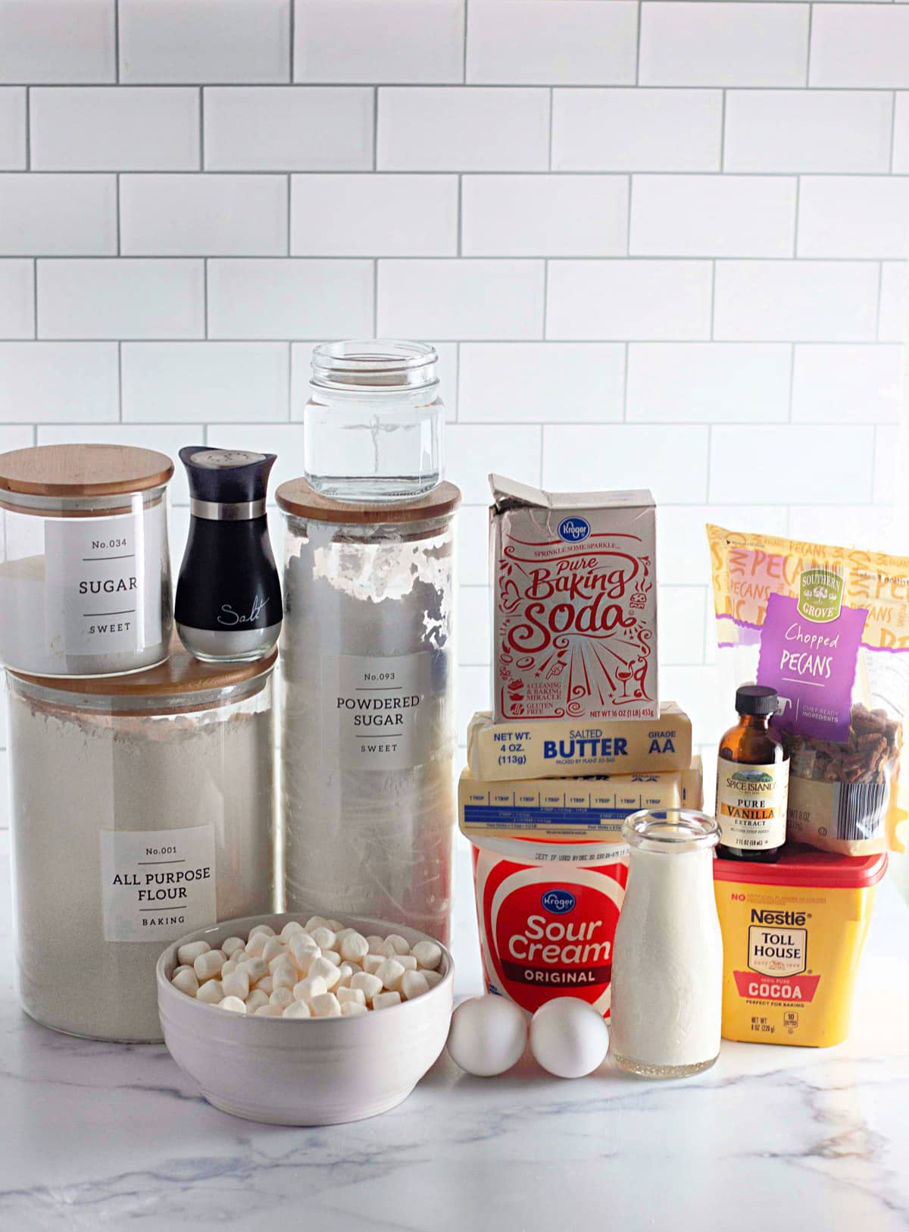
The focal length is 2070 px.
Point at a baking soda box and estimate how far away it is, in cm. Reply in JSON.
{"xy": [573, 603], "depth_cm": 111.6}
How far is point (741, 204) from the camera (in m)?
1.447
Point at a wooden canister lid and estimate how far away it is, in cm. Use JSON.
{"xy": [157, 676], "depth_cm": 110.3}
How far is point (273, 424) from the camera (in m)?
1.480
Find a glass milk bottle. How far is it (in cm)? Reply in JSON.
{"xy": [666, 949], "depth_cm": 108.8}
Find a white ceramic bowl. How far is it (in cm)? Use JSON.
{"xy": [304, 1045], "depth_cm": 103.5}
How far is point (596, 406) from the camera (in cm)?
148.4
